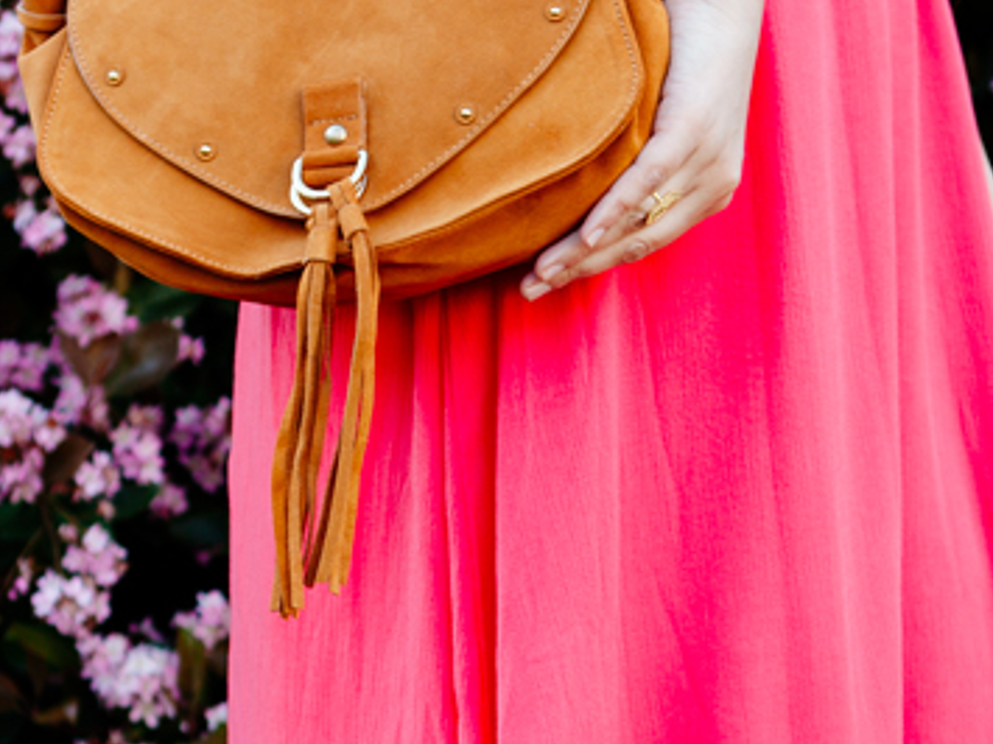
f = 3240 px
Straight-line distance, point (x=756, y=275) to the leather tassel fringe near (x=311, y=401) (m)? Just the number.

0.25

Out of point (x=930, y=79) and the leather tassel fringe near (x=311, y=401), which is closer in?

leather tassel fringe near (x=311, y=401)

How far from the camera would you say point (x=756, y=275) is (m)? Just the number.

1.59

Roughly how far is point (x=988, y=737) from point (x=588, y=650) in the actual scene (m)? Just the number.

0.24

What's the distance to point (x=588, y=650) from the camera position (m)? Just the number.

1.56

